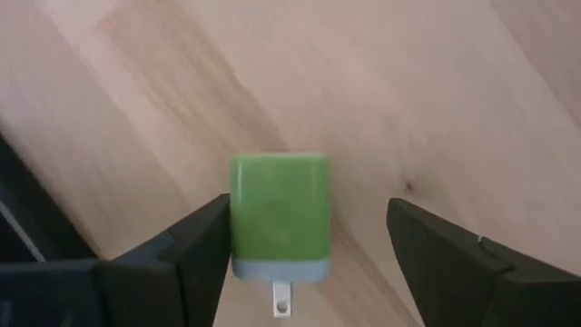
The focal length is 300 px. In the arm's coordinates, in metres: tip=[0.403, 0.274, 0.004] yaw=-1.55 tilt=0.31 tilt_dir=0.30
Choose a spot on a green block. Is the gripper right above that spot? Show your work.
Green block: at (279, 209)
Spot straight below the gripper: (317, 212)
Error right in the image ~ -0.011 m
Error up in the image ~ 0.007 m
Image right, in the arm's axes = (cos(yaw), sin(yaw)) = (cos(-1.55), sin(-1.55)) = (0.021, -1.000)
Image up, in the arm's axes = (-sin(yaw), cos(yaw)) = (1.000, 0.021)
Move = error right * image right + error up * image up = -0.011 * (0.021, -1.000) + 0.007 * (1.000, 0.021) = (0.007, 0.011) m
New position = tip + move = (0.403, 0.274) + (0.007, 0.011) = (0.410, 0.285) m
Distance to move = sqrt(0.007**2 + 0.011**2) = 0.013 m
Lined up (within 0.02 m)? 0.013 < 0.02, so yes
